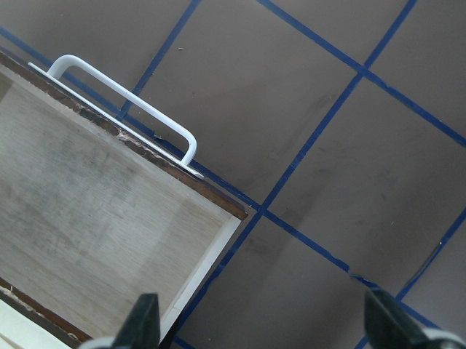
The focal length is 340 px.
Operator: how far the white handle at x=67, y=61 from gripper fingers
Roughly is fine.
Robot: 299mm
